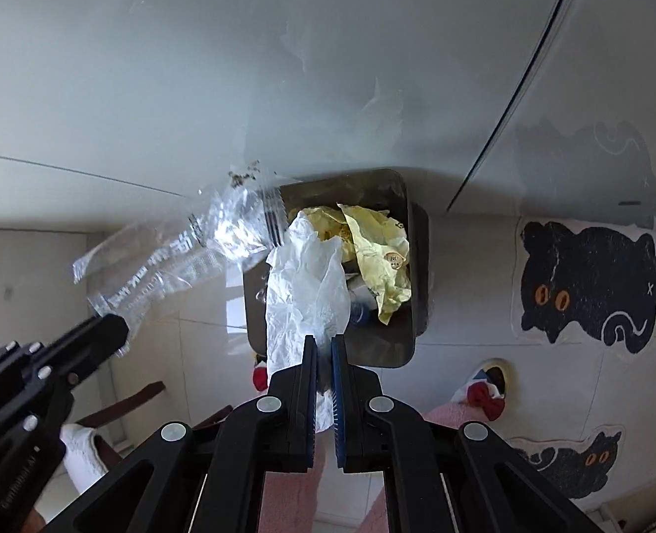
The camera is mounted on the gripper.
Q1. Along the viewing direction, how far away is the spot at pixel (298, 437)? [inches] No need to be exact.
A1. ~3in

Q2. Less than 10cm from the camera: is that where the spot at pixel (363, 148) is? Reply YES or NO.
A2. NO

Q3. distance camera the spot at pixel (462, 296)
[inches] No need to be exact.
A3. ~24in

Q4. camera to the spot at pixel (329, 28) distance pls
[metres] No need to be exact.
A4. ~0.10m

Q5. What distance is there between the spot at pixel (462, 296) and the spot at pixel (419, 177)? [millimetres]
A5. ~388mm

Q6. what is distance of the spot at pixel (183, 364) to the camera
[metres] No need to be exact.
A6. ~0.83m

